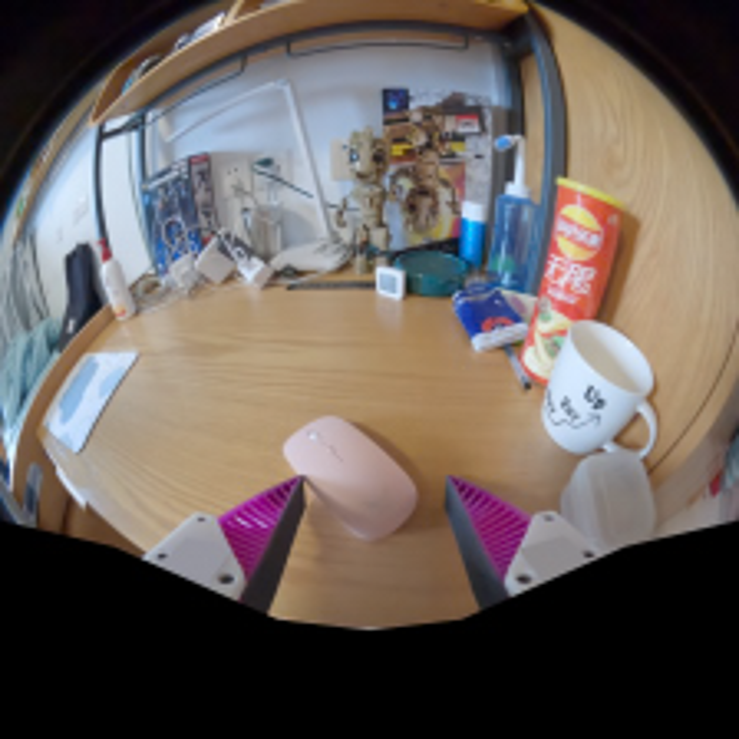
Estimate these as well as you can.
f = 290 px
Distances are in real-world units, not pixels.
The direct distance between the point at (559, 546) and the point at (338, 127) works out to 66.0 cm.
A straight line from the point at (539, 225) to the point at (542, 186) would be 6.4 cm long.
The point at (542, 186) sits 28.9 cm from the camera.
From where the picture was taken, the point at (572, 291) is about 20.3 cm away.
distance from the point at (216, 476) to the point at (364, 245) is roughly 42.0 cm
The distance between the camera and the point at (559, 546) comes out to 6.9 cm.
Between the point at (216, 476) and the point at (338, 127), the greater distance from the camera belongs to the point at (338, 127).
